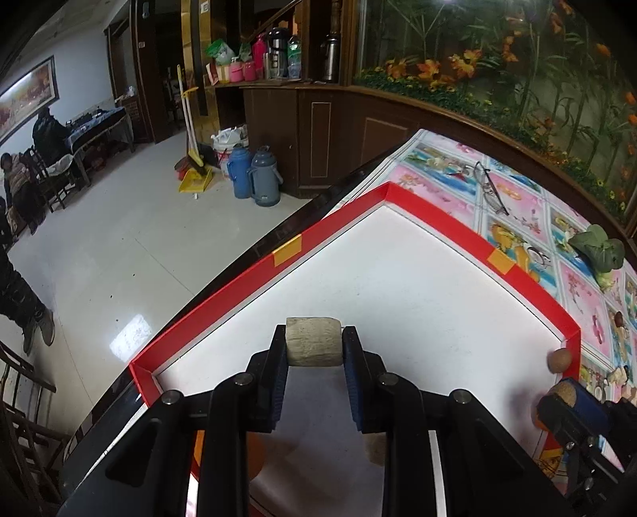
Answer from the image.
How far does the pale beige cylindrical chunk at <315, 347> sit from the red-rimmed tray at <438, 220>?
171 mm or so.

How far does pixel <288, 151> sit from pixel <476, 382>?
1382 mm or so.

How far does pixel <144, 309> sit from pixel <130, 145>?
2837 mm or so.

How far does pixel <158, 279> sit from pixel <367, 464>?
1289 mm or so.

